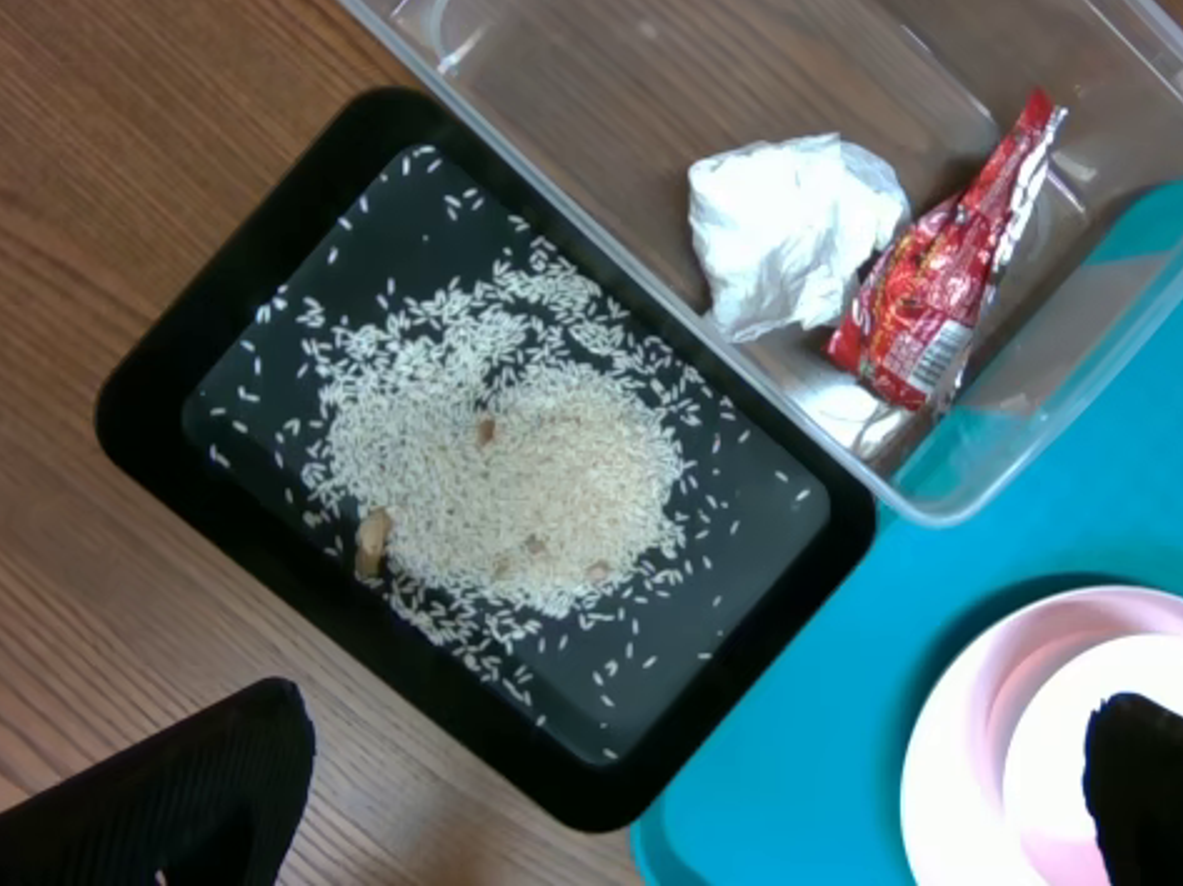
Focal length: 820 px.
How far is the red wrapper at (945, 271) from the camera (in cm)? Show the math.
Actual size ≈ 13.3 cm
Edges: (877, 393), (1044, 97)
Size in the image = √((1044 - 877)² + (393 - 97)²) = 340 px
Distance = focal length · actual size / size in the image = 820 · 13.3 / 340 = 32.1 cm
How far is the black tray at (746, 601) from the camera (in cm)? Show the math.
Actual size ≈ 27.7 cm
Edges: (229, 242), (744, 687)
Size in the image = √((744 - 229)² + (687 - 242)²) = 681 px
Distance = focal length · actual size / size in the image = 820 · 27.7 / 681 = 33.4 cm
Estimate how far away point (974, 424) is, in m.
0.335
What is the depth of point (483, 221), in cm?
35.2
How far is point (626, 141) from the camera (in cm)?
35.5
